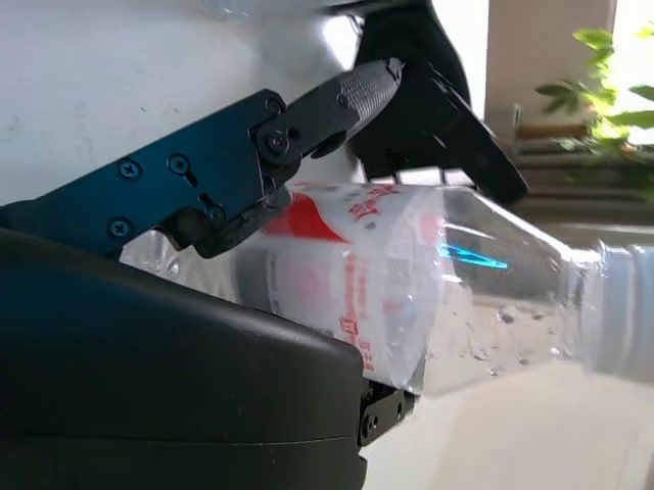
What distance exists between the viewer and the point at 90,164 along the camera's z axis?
0.433 ft
